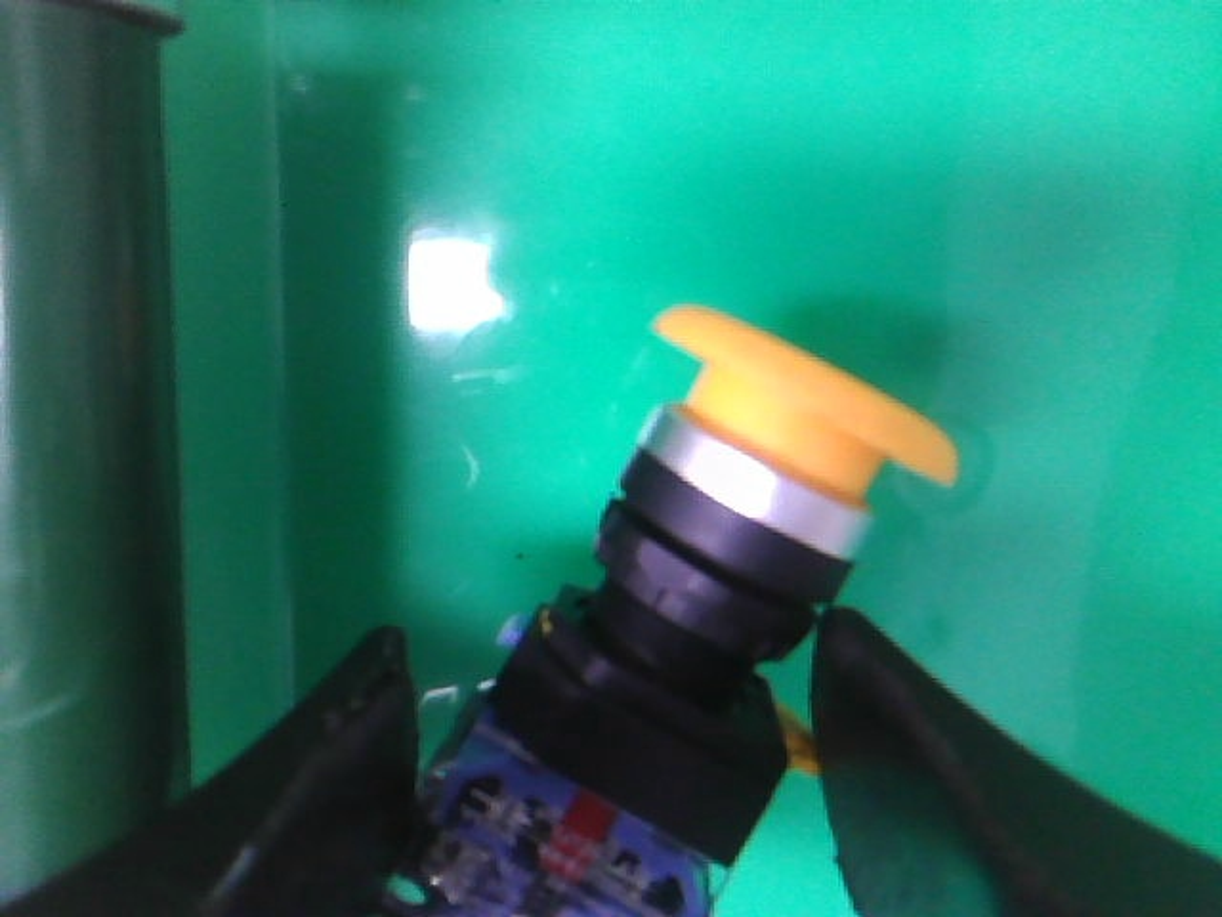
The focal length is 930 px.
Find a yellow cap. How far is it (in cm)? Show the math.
Position in the image: (808, 419)
Edge pixels: (771, 464), (826, 361)
Size in pixels = √((826 − 771)² + (464 − 361)²) = 117 px
True size ≈ 1.3 cm
Depth = focal length × true size / size in pixels = 930 × 1.3 / 117 = 10.3 cm
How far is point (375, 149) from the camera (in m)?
0.137
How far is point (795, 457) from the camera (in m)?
0.102
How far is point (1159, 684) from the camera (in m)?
0.153
